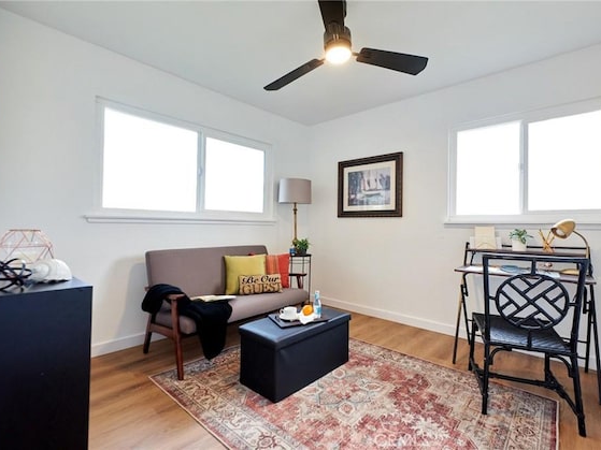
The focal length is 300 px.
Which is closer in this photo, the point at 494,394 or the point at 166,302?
the point at 494,394

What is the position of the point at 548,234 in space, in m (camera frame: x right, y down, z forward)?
(2.12, 0.08, 2.49)

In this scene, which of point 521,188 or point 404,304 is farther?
point 404,304

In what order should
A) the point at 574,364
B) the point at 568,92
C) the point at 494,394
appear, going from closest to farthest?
1. the point at 574,364
2. the point at 494,394
3. the point at 568,92

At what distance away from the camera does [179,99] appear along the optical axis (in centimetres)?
316

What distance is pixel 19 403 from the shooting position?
3.82ft

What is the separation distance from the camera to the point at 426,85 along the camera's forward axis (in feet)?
10.2

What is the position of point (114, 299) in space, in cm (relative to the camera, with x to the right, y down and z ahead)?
(-162, 65, 276)

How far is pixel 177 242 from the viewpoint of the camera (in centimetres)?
316

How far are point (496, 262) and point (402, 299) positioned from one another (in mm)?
1070

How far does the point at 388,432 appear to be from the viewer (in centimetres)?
164

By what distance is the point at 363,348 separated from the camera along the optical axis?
276 centimetres

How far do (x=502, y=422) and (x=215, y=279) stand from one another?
2.51 meters

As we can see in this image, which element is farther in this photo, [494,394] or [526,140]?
[526,140]

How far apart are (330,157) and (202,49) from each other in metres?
2.12

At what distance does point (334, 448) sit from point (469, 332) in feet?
5.78

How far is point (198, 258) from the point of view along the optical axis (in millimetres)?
3036

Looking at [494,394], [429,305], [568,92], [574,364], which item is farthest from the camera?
[429,305]

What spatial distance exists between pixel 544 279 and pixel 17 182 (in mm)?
3579

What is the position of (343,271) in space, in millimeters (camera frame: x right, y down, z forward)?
(588, 621, 4069)

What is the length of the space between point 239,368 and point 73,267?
156 cm

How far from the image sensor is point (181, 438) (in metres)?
1.64

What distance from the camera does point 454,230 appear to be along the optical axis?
3068mm
